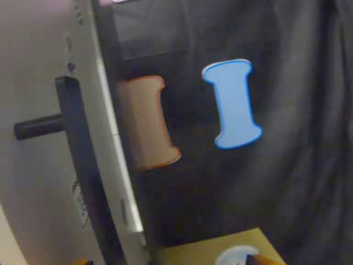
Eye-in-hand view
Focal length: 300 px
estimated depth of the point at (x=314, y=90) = 91.9 cm.
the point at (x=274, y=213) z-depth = 100.1 cm.
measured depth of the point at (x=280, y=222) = 101.6 cm.
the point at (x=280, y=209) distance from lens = 100.0 cm.
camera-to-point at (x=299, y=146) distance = 96.2 cm.
